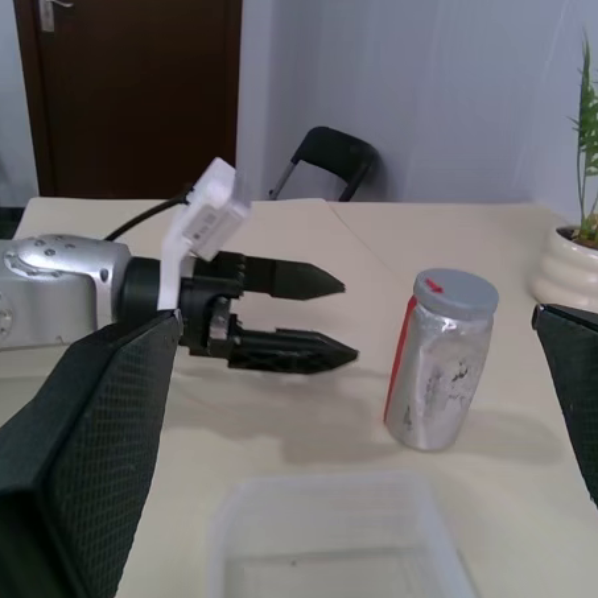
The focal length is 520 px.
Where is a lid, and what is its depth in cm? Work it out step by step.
Pixel: (456, 293)
Opposite edges: (414, 284), (496, 304)
Size in the image = sqrt((496 - 414)**2 + (304 - 284)**2) = 84 px
Actual size ~ 4.8 cm
Depth = focal length * actual size / size in the image = 520 * 4.8 / 84 = 29.7 cm
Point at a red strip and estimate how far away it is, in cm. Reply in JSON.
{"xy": [412, 302], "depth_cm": 31.1}
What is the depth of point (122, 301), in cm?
28.0
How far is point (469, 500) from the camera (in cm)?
30.0
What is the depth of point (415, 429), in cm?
32.7
